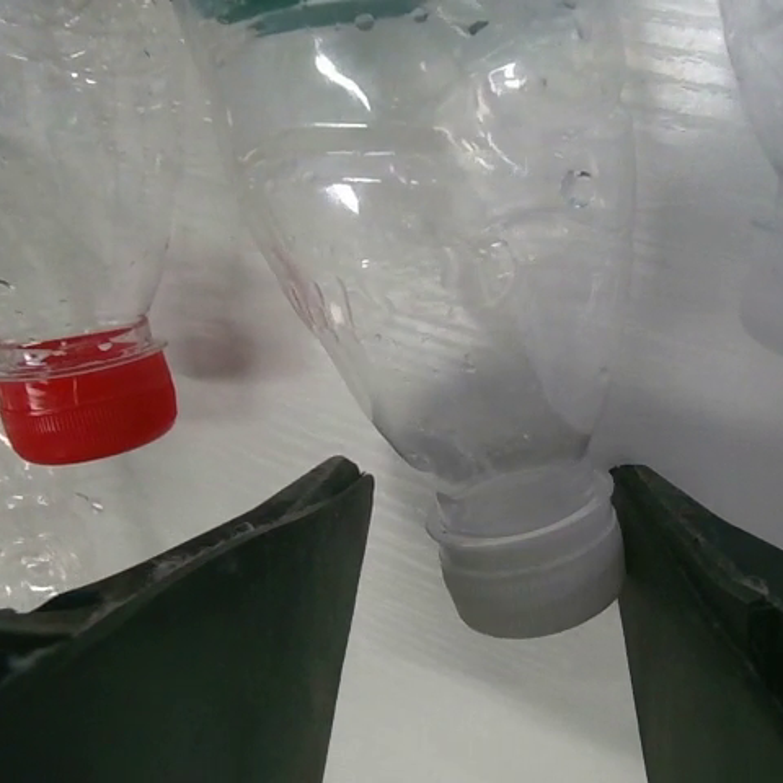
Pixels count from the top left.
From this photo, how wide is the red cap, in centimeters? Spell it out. two centimetres
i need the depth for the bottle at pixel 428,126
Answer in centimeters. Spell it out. nine centimetres
